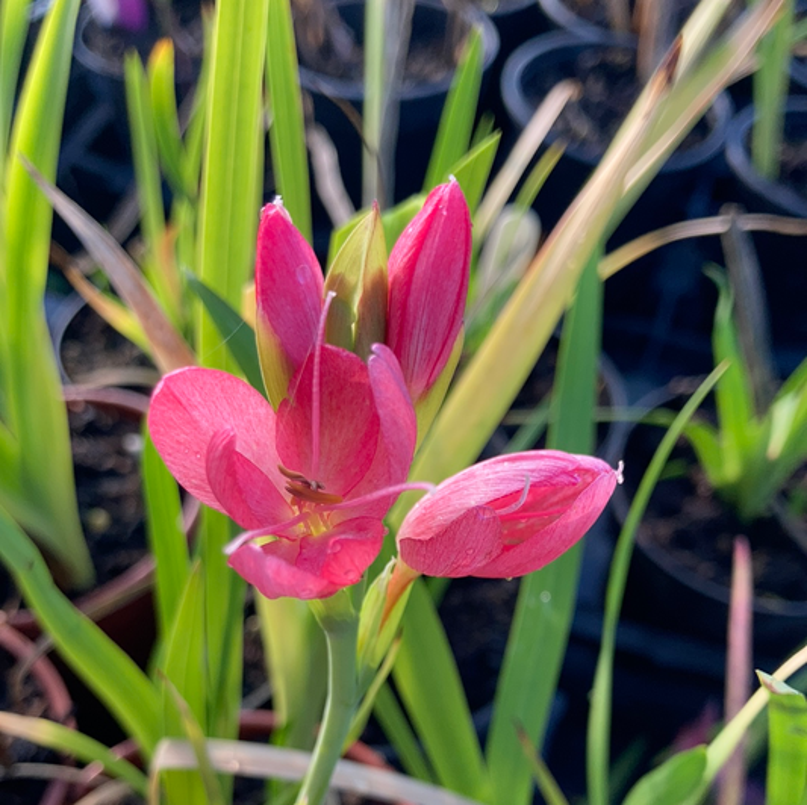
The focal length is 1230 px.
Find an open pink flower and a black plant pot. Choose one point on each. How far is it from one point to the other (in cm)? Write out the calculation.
Open pink flower: pixel (294, 465), depth ~ 21.4 cm
Black plant pot: pixel (583, 156), depth ~ 44.8 cm
Offset in the image plane ~ 13.2 cm
Depth offset = 44.8 - 21.4 = 23.4 cm
Total distance = sqrt(offset in the image plane**2 + depth offset**2) = sqrt(13.2**2 + 23.4**2) = 26.9 cm
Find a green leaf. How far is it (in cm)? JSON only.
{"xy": [152, 191], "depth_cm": 35.5}
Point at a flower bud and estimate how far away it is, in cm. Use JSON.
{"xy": [429, 288], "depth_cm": 21.3}
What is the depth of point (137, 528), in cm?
36.4
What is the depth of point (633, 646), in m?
0.374
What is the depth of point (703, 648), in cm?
36.7
